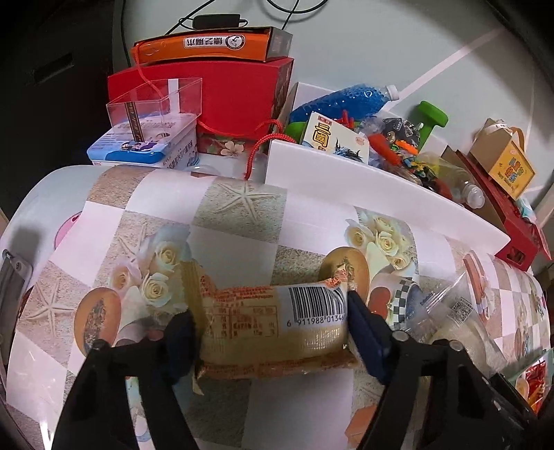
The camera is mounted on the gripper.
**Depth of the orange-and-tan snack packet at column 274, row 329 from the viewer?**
0.08m

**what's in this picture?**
a dark gripper is around a shiny tan packet with a barcode on a patterned tablecloth, with boxes and a bin of odds and ends behind it.

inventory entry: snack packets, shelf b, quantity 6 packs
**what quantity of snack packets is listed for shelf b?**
6 packs

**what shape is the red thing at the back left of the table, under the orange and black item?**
a rectangular box

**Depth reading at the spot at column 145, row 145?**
0.20m

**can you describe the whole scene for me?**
a table covered with a starfish, shell and flower print cloth has a shiny tan packet on it, with dark gripper fingers on either side. behind it is a white bin full of mixed items, including a blue plastic bottle, and a red box sits to the left. a black chair is at the left edge and there's a pale wall at the back.

